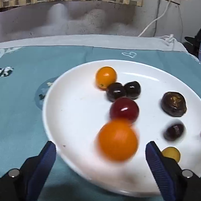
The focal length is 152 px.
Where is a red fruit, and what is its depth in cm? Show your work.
Position in the image: (123, 110)
Edges: (110, 107), (139, 111)
Size in pixels = √((139 - 110)² + (111 - 107)²) = 29 px
Actual size ≈ 3.8 cm
Depth = focal length × actual size / size in pixels = 152 × 3.8 / 29 = 19.9 cm
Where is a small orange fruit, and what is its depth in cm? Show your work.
Position in the image: (105, 77)
Edges: (95, 85), (114, 69)
Size in pixels = √((114 - 95)² + (85 - 69)²) = 25 px
Actual size ≈ 4.1 cm
Depth = focal length × actual size / size in pixels = 152 × 4.1 / 25 = 24.9 cm
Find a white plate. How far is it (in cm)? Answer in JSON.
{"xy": [75, 107], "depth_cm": 22.7}
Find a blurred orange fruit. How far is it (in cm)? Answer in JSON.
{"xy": [117, 140], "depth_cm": 15.2}
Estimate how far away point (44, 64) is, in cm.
31.4
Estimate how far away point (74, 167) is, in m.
0.128
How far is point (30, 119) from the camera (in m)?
0.203
